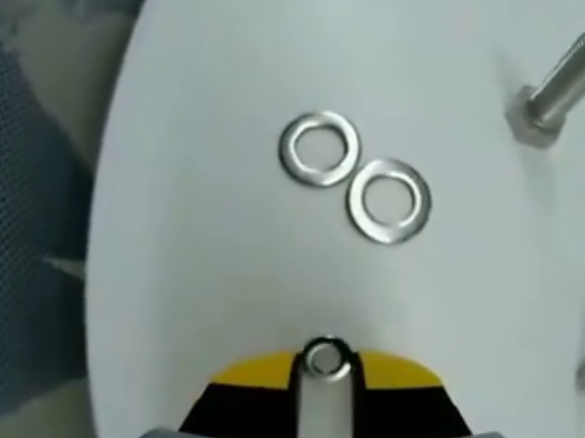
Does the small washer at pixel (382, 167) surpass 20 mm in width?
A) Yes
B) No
A
